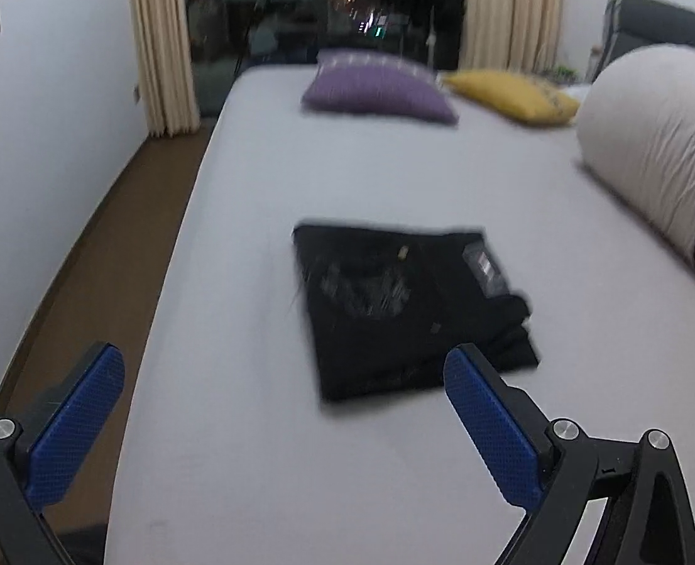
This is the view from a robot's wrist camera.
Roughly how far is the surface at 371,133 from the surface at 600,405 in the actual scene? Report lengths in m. About 0.658 m
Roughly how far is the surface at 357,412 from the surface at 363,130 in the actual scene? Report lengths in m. About 0.635 m
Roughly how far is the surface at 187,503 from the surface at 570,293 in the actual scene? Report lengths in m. About 0.462 m
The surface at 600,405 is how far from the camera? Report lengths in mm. About 310 mm
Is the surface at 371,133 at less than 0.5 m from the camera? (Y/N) N
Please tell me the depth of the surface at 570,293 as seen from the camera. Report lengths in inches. About 17.0 in
